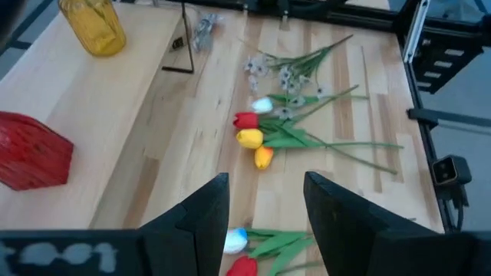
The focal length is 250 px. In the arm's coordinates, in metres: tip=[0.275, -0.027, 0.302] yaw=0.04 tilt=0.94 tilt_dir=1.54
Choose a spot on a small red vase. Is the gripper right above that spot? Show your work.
Small red vase: pixel (36, 150)
Going straight down, the gripper lands at: (236, 267)
Offset right in the picture ~ -0.204 m
Offset up in the picture ~ 0.078 m
Picture right, in the arm's axes = (cos(yaw), sin(yaw)) = (cos(0.04), sin(0.04)) = (0.999, 0.040)
Picture up, in the arm's axes = (-sin(yaw), cos(yaw)) = (-0.040, 0.999)
Move = offset right * picture right + offset up * picture up = -0.204 * (0.999, 0.040) + 0.078 * (-0.040, 0.999) = (-0.207, 0.070) m
New position = tip + move = (0.275, -0.027) + (-0.207, 0.070) = (0.068, 0.043) m
Distance to move = sqrt((-0.207)**2 + 0.070**2) = 0.219 m
Lined up (within 0.02 m)? 0.219 >= 0.02, so no
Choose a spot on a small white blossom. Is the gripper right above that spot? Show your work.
Small white blossom: pixel (284, 112)
Going straight down, the gripper lands at: (236, 267)
Offset right in the picture ~ 0.085 m
Offset up in the picture ~ 0.273 m
Picture right, in the arm's axes = (cos(yaw), sin(yaw)) = (cos(0.04), sin(0.04)) = (0.999, 0.040)
Picture up, in the arm's axes = (-sin(yaw), cos(yaw)) = (-0.040, 0.999)
Move = offset right * picture right + offset up * picture up = 0.085 * (0.999, 0.040) + 0.273 * (-0.040, 0.999) = (0.074, 0.276) m
New position = tip + move = (0.275, -0.027) + (0.074, 0.276) = (0.349, 0.249) m
Distance to move = sqrt(0.074**2 + 0.276**2) = 0.286 m
Lined up (within 0.02 m)? 0.286 >= 0.02, so no
